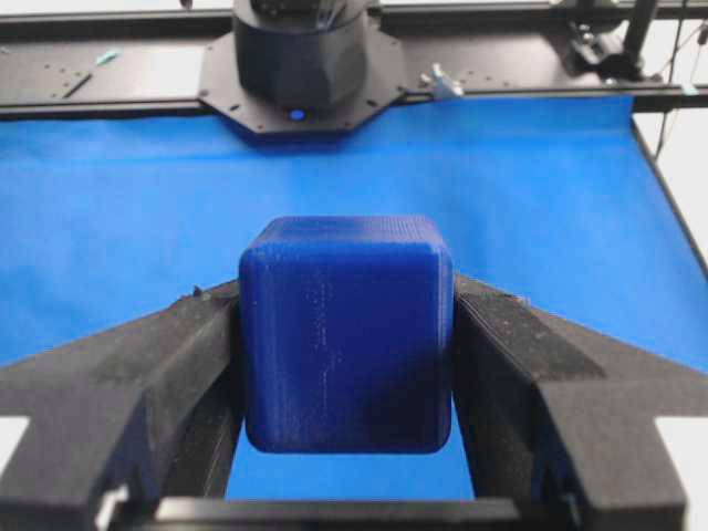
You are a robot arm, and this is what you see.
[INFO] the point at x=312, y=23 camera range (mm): 600
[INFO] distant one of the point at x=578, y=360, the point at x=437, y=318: point at x=437, y=318
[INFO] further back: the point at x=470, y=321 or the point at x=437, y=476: point at x=437, y=476
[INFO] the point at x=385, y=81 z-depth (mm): 665
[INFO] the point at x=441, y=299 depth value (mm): 127
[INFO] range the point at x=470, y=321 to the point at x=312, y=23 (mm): 521
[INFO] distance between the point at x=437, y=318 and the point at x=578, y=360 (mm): 32
